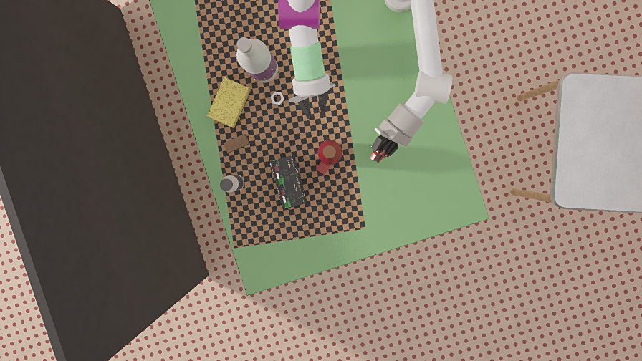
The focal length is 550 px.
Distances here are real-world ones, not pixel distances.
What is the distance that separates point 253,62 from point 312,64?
0.148 metres

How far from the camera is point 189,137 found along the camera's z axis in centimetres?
226.2

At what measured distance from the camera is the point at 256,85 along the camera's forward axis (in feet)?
4.805

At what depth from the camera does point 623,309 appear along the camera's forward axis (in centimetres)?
221.4

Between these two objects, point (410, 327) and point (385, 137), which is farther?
point (410, 327)

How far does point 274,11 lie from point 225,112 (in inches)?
11.89

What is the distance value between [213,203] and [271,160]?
0.870 meters

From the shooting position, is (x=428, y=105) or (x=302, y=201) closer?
(x=428, y=105)

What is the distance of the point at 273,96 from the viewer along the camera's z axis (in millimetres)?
1447

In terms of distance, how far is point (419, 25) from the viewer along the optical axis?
3.805 feet

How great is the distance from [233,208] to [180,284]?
58.8 cm

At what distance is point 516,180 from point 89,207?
1603mm

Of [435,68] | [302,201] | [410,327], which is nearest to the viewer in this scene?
[435,68]

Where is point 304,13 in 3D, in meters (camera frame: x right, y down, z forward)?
(-0.035, -0.346, 1.131)

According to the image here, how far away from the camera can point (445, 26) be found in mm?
2205

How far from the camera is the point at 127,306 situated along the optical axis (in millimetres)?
1482

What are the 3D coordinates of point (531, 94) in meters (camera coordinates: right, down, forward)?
(0.784, -0.322, 2.038)

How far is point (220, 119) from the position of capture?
56.59 inches

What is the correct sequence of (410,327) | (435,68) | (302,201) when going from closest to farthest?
1. (435,68)
2. (302,201)
3. (410,327)

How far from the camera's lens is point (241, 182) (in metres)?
1.427

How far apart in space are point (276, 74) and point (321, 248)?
48.1cm

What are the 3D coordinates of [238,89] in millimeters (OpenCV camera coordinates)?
(-215, -240, 1433)
